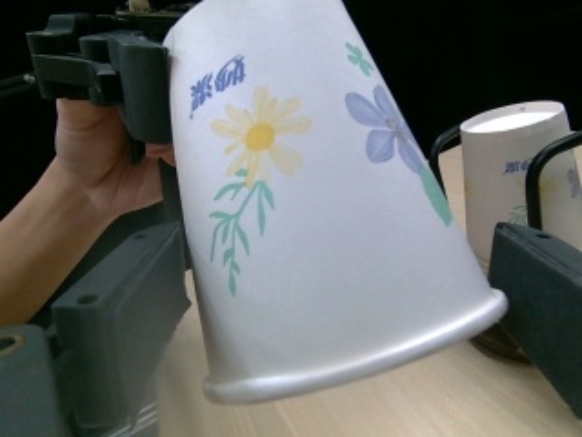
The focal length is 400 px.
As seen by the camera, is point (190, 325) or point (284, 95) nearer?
point (284, 95)

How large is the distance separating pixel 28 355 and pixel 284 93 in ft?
0.219

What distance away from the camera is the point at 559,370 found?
70 millimetres

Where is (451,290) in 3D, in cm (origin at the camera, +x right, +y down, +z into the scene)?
(3.3, 1.5, 7.9)

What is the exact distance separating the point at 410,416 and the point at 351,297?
184 mm

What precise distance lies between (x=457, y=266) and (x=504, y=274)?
0.048ft

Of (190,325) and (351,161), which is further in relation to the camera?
(190,325)

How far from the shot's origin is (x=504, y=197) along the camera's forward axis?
8.30 inches

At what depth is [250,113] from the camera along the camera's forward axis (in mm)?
87

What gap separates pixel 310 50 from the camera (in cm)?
9.0

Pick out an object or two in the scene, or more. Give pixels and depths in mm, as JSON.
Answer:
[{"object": "racked cups", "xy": [522, 173], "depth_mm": 202}, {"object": "cup", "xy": [317, 182], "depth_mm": 82}]

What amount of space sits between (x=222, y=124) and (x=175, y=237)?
27mm

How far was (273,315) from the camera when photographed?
0.261 ft

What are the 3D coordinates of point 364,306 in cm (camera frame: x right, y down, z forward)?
(1.4, 1.7, 7.6)

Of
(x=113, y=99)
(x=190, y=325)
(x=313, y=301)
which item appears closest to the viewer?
(x=313, y=301)

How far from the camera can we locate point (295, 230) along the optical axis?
81 millimetres

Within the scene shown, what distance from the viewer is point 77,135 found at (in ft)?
0.720

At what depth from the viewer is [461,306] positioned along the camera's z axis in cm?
7.8
